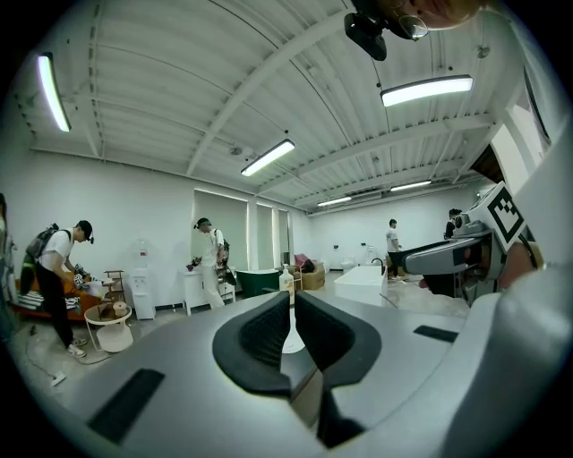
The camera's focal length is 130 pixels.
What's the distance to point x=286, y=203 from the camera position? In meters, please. 4.500 m.
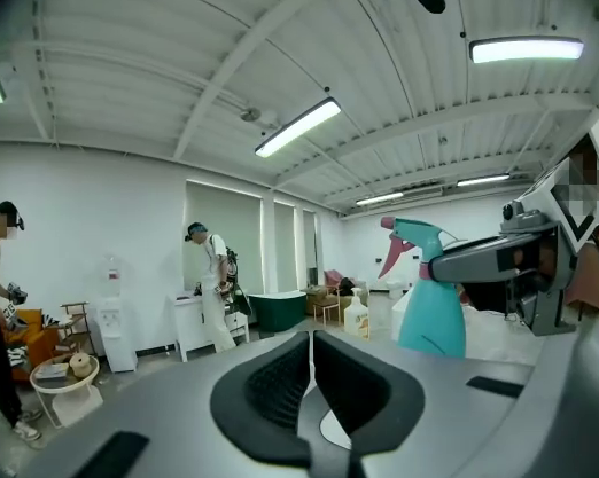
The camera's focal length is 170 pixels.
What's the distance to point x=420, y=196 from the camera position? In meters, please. 3.734 m.
